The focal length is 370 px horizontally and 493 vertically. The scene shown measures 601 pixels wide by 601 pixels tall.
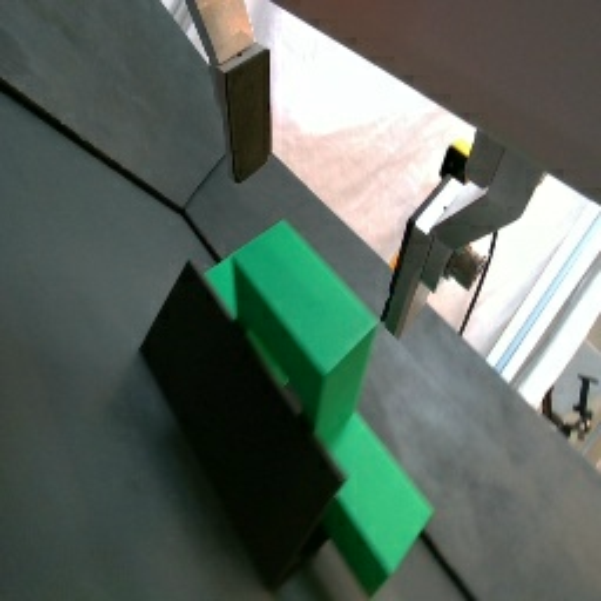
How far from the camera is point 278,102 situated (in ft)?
2.44

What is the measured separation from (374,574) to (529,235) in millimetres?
535

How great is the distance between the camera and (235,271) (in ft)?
0.54

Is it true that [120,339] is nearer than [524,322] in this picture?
Yes

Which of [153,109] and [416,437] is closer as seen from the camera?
[416,437]

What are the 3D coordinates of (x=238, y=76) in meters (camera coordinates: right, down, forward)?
(-0.021, -0.063, 0.136)

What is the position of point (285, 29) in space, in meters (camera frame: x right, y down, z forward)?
(-0.017, -0.427, 0.759)

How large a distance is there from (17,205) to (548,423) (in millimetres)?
520

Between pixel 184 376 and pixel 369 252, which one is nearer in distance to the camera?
pixel 184 376

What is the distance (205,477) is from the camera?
0.571ft

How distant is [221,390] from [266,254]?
55 millimetres

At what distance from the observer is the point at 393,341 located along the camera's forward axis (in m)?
0.45

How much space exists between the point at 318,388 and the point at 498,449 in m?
0.34

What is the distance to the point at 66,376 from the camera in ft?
0.50

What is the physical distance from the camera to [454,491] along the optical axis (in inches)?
14.16

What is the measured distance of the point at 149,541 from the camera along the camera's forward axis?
0.417ft

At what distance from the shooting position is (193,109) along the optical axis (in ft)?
1.82

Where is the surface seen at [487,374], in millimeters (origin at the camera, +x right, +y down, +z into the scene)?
(235, 65, 443)

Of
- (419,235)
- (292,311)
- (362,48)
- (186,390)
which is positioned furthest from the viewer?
(186,390)

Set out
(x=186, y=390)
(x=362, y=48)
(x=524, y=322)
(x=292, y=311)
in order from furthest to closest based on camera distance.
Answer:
1. (x=524, y=322)
2. (x=186, y=390)
3. (x=292, y=311)
4. (x=362, y=48)

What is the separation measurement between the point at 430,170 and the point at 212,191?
0.36 meters

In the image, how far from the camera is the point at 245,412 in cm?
17.2

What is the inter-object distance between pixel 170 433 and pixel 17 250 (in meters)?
0.11
